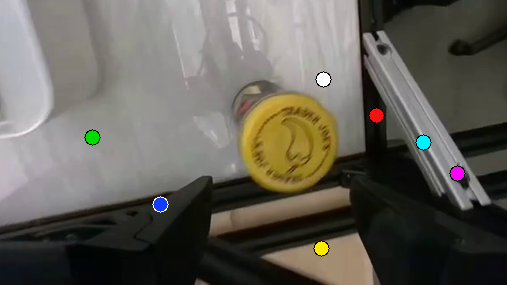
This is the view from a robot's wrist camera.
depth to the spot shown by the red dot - 262 mm
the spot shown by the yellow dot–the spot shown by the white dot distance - 174 mm
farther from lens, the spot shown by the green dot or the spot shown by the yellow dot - The spot shown by the yellow dot
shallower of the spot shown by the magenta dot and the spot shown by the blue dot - The spot shown by the blue dot
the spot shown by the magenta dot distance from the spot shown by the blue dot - 189 mm
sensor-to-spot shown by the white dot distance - 248 mm
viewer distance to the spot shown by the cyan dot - 189 mm
